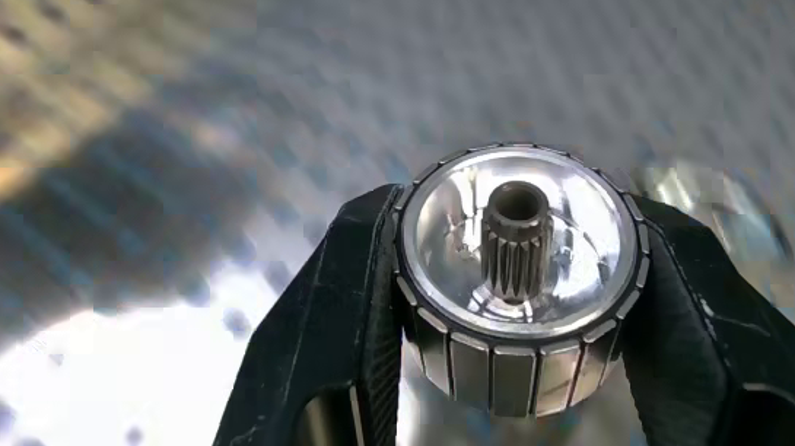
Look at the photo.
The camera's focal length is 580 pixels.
For the held roller, the width is 3.3 centimetres.
Of the steel tray and the held roller, the shallower in depth is the held roller.
Between the steel tray and the held roller, the distance is 16.4 centimetres.
